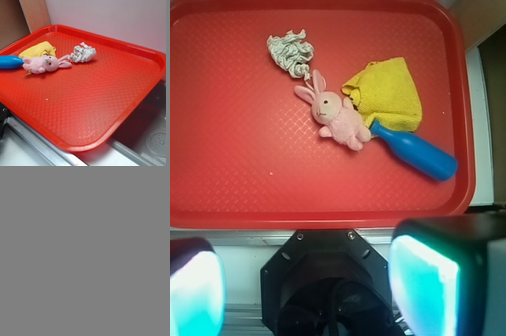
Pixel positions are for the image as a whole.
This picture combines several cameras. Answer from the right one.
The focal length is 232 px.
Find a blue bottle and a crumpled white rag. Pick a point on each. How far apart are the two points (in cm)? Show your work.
Blue bottle: at (416, 150), depth ≈ 26.4 cm
Crumpled white rag: at (289, 51), depth ≈ 26.4 cm
Gap across the image ≈ 18.7 cm
Depth gap = 26.4 - 26.4 = 0.0 cm
Straight-line distance = √(gap across the image² + depth gap²) = √(18.7² + 0.0²) = 18.7 cm
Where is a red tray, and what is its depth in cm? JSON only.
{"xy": [236, 181], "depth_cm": 28.5}
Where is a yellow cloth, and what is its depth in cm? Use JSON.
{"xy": [389, 94], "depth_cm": 26.9}
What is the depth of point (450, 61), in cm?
29.8
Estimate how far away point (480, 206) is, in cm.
29.6
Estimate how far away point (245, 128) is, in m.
0.288
